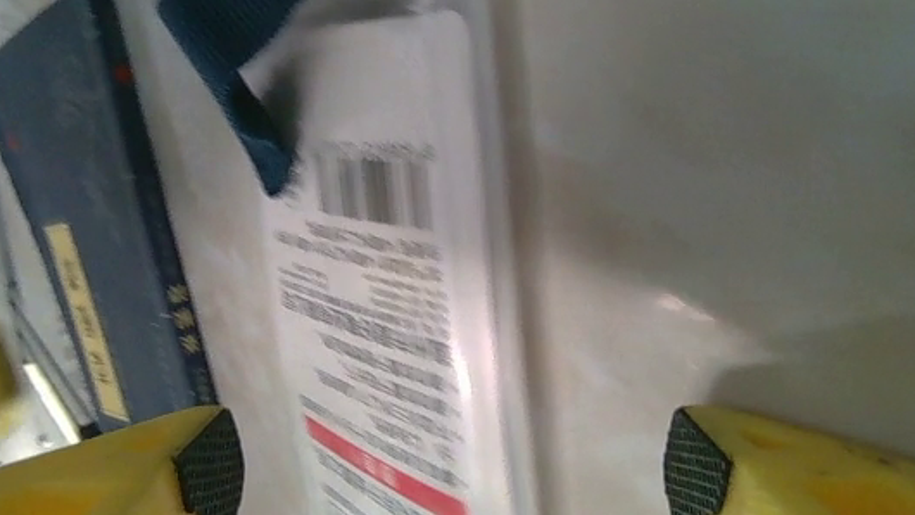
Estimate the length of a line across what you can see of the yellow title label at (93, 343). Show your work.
Actual size ~ 9.2 cm
Edge pixels: (56, 223), (116, 418)
Size in the image = sqrt((116 - 56)**2 + (418 - 223)**2) = 204 px
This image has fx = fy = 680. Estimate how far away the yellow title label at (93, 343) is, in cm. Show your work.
Distance = focal length * actual size / size in the image = 680 * 9.2 / 204 = 30.7 cm
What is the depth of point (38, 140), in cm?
28.3
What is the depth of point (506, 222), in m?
0.113
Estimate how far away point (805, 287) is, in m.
0.080
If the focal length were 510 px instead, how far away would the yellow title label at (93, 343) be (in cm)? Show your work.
Distance = focal length * actual size / size in the image = 510 * 9.2 / 204 = 23.0 cm
